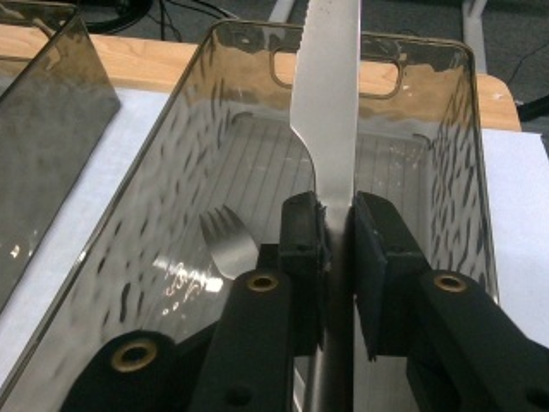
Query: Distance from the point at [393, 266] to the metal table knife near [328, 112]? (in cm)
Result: 4.4 cm
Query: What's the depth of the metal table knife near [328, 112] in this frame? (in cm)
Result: 9.6 cm
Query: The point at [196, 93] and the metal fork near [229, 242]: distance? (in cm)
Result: 8.9 cm
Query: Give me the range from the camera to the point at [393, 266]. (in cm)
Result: 7.2 cm
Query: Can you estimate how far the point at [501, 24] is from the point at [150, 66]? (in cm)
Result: 156.7 cm
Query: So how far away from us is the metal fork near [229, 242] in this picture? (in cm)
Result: 22.1 cm
